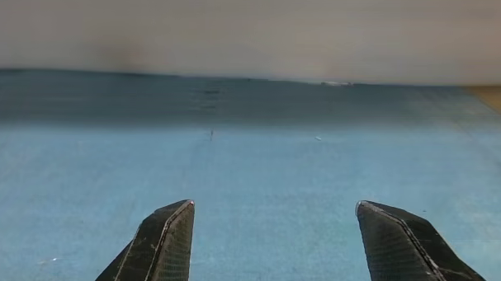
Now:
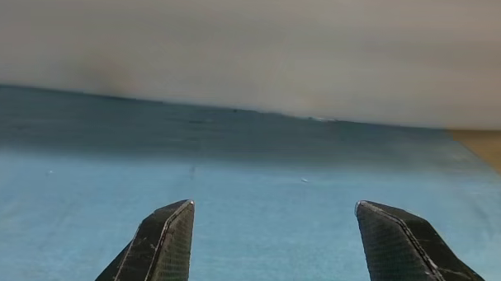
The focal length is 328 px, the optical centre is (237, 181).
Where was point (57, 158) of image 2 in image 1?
[81, 130]
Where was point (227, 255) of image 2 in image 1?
[246, 207]
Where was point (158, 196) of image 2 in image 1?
[178, 159]
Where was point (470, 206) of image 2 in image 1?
[486, 156]
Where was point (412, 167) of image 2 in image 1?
[426, 124]
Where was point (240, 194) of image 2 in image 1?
[256, 154]
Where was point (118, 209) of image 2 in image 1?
[141, 171]
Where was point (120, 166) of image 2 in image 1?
[140, 134]
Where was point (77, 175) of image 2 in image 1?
[101, 144]
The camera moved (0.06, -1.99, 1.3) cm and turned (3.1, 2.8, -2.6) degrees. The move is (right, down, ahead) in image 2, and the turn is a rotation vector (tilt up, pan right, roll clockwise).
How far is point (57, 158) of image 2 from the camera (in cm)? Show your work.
In image 1: (81, 130)
Lens distortion: small
Corrected for the turn = (81, 130) rotated by (-3.1, -2.8, 2.6) degrees = (64, 140)
Disparity in y = 140 - 158 = -18 px
Pixels from centre = 140 - 181 = -41 px
Depth = (focal length * move down - pixels from centre * move ahead) / disparity = (328 * (-1.99) - (-41) * 1.3) / (-18) = (-652.72 - (-53.3)) / (-18) = -599.42 / (-18) = 33.3 cm
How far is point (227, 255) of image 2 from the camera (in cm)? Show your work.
In image 1: (246, 207)
Lens distortion: small
Corrected for the turn = (246, 207) rotated by (-3.1, -2.8, 2.6) degrees = (228, 225)
Disparity in y = 225 - 255 = -30 px
Pixels from centre = 225 - 181 = 44 px
Depth = (focal length * move down - pixels from centre * move ahead) / disparity = (328 * (-1.99) - 44 * 1.3) / (-30) = (-652.72 - 57.2) / (-30) = -709.92 / (-30) = 23.7 cm
